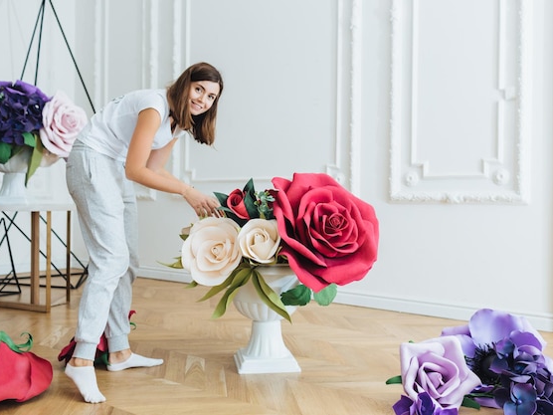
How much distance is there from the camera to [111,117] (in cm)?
175

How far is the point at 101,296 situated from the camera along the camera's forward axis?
1.61 meters

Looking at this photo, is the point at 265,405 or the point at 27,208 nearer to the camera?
the point at 265,405

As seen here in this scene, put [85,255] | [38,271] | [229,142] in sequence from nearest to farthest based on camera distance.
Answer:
[38,271]
[229,142]
[85,255]

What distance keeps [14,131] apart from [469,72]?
2216mm

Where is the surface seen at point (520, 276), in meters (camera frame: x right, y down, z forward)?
(1.13, 0.32, 2.53)

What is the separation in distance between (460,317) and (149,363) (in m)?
1.55

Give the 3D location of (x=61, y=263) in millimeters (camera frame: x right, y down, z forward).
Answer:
(-1659, 429, 4257)

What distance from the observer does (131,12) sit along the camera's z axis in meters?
4.03

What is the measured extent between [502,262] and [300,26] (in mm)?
1723

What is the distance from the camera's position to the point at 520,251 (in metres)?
2.53

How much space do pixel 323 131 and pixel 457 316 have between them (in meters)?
1.23

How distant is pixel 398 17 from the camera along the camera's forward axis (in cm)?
285

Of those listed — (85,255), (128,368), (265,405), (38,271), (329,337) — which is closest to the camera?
(265,405)

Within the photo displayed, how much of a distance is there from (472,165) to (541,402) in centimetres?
159

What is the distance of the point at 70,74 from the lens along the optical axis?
14.2ft

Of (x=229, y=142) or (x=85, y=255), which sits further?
(x=85, y=255)

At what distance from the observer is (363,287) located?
298 centimetres

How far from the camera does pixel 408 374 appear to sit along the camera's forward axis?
1.28m

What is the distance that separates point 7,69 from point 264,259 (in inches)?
127

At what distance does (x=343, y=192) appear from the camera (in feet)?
5.02

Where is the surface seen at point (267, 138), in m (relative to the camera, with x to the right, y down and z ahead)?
(-0.06, -0.42, 3.34)
